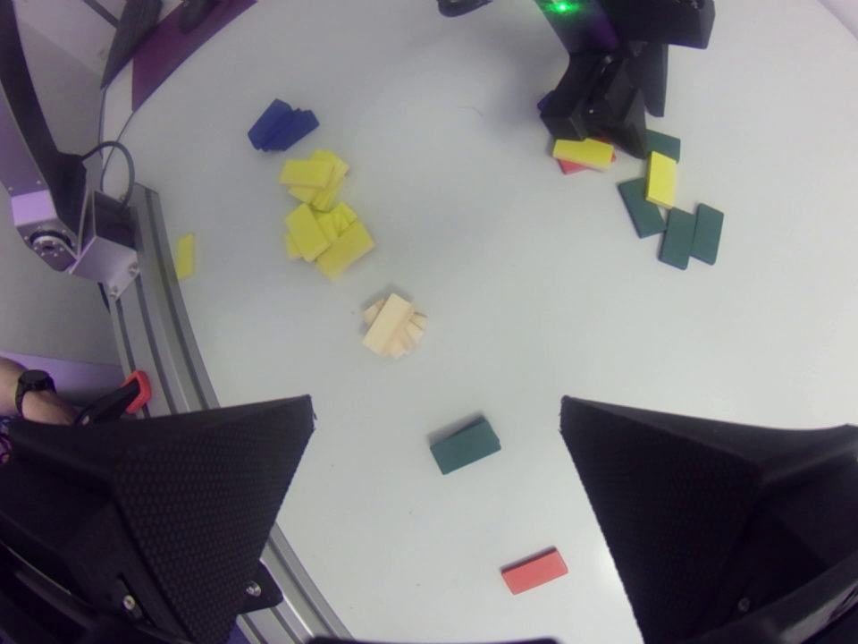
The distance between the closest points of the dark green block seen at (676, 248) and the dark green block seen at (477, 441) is 0.158 metres.
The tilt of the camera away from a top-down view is 16 degrees.
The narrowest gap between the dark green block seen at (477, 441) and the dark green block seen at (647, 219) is 0.162 metres.
